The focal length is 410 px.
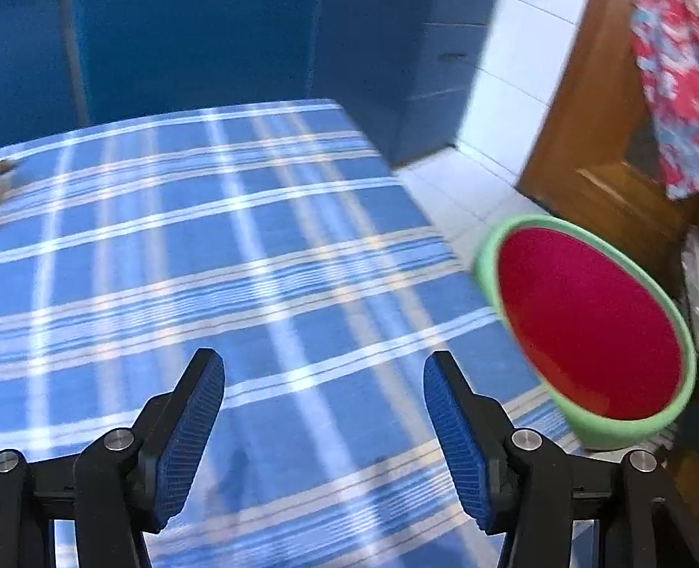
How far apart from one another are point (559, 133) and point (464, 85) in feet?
1.216

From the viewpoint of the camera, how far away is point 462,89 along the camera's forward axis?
1.283m

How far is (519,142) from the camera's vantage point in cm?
131.8

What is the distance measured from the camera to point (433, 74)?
1111mm

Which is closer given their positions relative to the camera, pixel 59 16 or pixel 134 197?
pixel 134 197

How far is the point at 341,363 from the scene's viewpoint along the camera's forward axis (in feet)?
0.777

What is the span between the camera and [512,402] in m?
0.234

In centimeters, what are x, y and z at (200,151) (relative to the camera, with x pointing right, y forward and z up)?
(-13.6, 34.8, 12.0)

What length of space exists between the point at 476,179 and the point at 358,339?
1.311 meters

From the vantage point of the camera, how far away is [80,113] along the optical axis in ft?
1.675

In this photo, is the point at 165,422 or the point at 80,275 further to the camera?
the point at 80,275

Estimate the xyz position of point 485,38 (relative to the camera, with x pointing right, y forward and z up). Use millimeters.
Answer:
(475, 1172, 816)

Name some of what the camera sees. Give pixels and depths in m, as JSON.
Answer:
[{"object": "blue checked tablecloth", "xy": [134, 300], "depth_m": 0.238}, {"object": "bin", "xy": [590, 328], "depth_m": 0.445}]

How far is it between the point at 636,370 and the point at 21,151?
70.3cm

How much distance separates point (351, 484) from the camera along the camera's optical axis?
191 millimetres

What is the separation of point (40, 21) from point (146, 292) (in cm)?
47.8

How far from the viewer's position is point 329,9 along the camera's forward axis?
707 millimetres

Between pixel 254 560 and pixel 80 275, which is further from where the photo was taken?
pixel 80 275
